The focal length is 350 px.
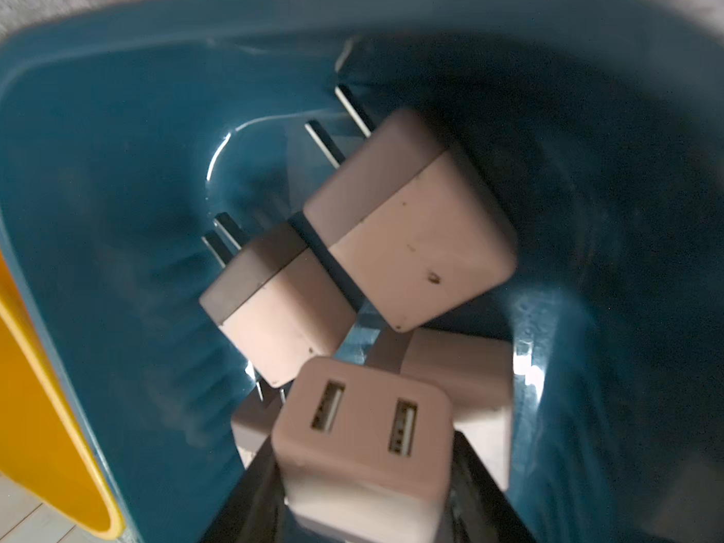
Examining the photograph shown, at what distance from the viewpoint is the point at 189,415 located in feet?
0.49

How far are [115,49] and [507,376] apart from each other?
0.395 ft

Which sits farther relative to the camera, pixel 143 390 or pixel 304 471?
pixel 143 390

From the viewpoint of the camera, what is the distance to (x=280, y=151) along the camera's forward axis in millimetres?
123

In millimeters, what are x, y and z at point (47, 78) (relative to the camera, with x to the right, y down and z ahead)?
(-65, -37, 72)

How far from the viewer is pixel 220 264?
0.497ft

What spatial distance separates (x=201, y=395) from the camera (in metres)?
0.15

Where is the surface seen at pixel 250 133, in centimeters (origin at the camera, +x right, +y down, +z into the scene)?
(-4.0, -4.6, 12.4)

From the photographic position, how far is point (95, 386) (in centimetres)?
11.4

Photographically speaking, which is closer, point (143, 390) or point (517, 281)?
point (517, 281)

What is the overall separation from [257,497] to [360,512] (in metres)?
0.02

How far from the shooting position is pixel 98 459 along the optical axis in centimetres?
12.0

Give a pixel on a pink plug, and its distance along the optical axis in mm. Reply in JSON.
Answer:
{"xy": [364, 433], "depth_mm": 81}

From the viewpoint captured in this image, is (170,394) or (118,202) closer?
(118,202)

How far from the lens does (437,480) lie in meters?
0.07

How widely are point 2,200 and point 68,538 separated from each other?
0.72 m

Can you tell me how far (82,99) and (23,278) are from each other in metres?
0.05

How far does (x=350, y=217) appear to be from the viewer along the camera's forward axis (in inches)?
3.53
